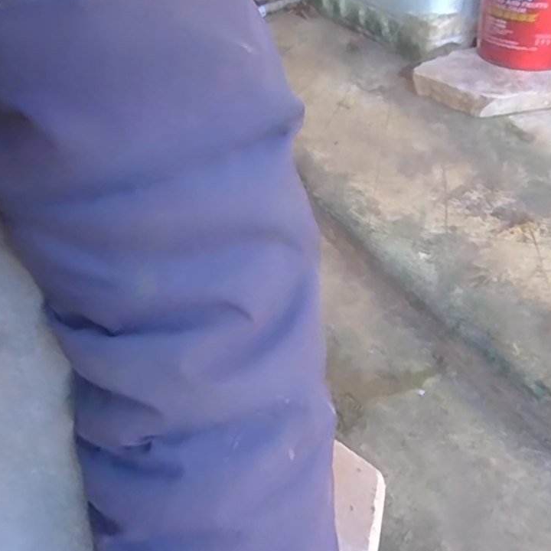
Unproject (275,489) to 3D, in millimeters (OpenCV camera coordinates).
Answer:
(2, 76, 197)

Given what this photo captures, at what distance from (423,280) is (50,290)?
687mm

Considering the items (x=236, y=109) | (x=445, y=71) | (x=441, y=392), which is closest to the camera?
(x=236, y=109)

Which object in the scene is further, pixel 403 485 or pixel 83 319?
pixel 403 485

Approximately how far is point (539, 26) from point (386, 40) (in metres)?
0.44

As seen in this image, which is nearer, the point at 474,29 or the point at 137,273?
the point at 137,273

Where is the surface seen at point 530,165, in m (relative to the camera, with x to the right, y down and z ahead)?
(0.505, -0.216, 0.927)

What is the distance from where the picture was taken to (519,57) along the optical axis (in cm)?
111.3

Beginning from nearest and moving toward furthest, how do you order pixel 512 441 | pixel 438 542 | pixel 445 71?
pixel 438 542 < pixel 512 441 < pixel 445 71

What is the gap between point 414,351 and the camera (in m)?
0.70

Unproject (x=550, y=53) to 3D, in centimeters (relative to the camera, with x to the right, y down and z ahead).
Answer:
(65.9, -53.1, 108.6)

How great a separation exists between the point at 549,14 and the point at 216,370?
1.24m

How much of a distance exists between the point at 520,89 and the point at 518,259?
0.51m

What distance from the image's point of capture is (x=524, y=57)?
1102 mm

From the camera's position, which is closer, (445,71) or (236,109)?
(236,109)

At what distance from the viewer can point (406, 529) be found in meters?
0.55

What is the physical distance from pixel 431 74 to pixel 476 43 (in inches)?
7.76

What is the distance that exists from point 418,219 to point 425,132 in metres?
0.29

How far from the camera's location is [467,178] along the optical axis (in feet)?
3.05

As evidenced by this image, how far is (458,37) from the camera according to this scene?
1208mm

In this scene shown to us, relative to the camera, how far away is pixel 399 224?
872 mm

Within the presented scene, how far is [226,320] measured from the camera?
0.565 ft

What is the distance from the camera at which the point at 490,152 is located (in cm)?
97.5
